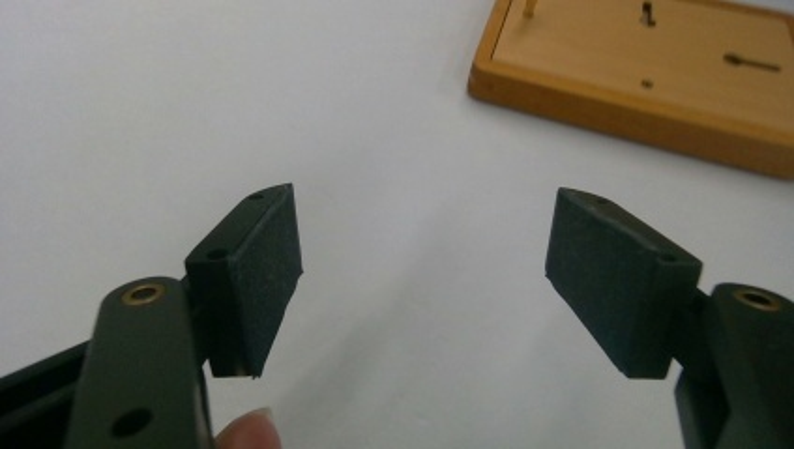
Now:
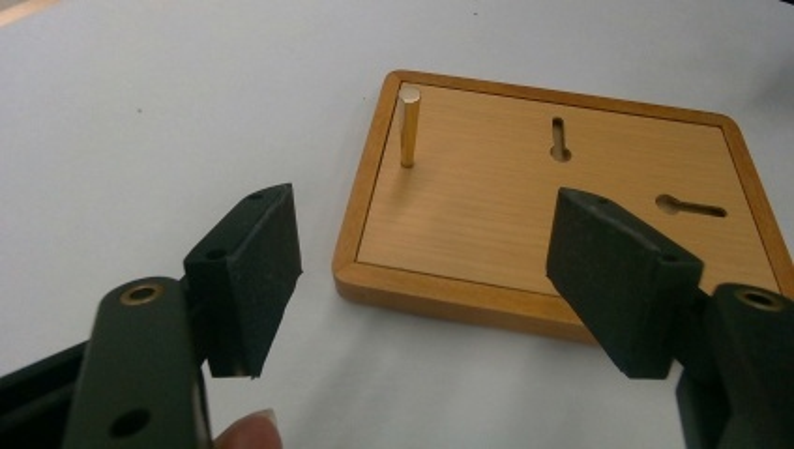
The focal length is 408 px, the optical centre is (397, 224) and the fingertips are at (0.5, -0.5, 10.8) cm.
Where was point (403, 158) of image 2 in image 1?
[525, 8]
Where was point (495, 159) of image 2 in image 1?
[595, 20]
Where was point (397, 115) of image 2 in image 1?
out of view
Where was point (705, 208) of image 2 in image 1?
[763, 65]
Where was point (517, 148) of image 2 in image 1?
[613, 16]
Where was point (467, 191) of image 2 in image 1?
[573, 34]
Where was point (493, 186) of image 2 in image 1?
[593, 34]
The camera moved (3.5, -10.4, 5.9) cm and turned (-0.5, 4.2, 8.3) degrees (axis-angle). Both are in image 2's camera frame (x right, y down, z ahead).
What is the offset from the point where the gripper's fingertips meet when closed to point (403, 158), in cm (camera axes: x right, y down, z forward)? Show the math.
In image 1: (525, 8)
Lens distortion: small
Corrected for the turn = (525, 8) rotated by (0.5, -4.2, -8.3) degrees = (461, -7)
Parallax in y = -7 - 158 = -165 px
Pixels from centre = -7 - 224 = -231 px
Depth = (focal length * move down - pixels from centre * move ahead) / parallax = (408 * (-10.4) - (-231) * 5.9) / (-165) = (-4243.2 - (-1362.9)) / (-165) = -2880.3 / (-165) = 17.5 cm
Right of the camera = (x - centre x) * depth / focal length = (403 - 397) * 17.5 / 408 = 0.3 cm
Down from the camera = (y - centre y) * depth / focal length = (158 - 224) * 17.5 / 408 = -2.8 cm
Offset = (right, down, depth) - fingertips = (0.3, -2.8, 17.5) - (0.5, -0.5, 10.8) = (-0.2, -2.3, 6.7) cm
If I closed now, would that point be between the fingertips? no
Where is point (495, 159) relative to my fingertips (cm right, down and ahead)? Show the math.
In image 1: (595, 20)
Lens distortion: small
Corrected for the turn = (595, 20) rotated by (0.5, -4.2, -8.3) degrees = (530, -2)
Parallax in y = -2 - 159 = -161 px
Pixels from centre = -2 - 224 = -226 px
Depth = (focal length * move down - pixels from centre * move ahead) / parallax = (408 * (-10.4) - (-226) * 5.9) / (-161) = (-4243.2 - (-1333.4)) / (-161) = -2909.8 / (-161) = 18.1 cm
Right of the camera = (x - centre x) * depth / focal length = (495 - 397) * 18.1 / 408 = 4.3 cm
Down from the camera = (y - centre y) * depth / focal length = (159 - 224) * 18.1 / 408 = -2.9 cm
Offset = (right, down, depth) - fingertips = (4.3, -2.9, 18.1) - (0.5, -0.5, 10.8) = (3.8, -2.4, 7.3) cm
If I closed now, would that point be between the fingertips? no
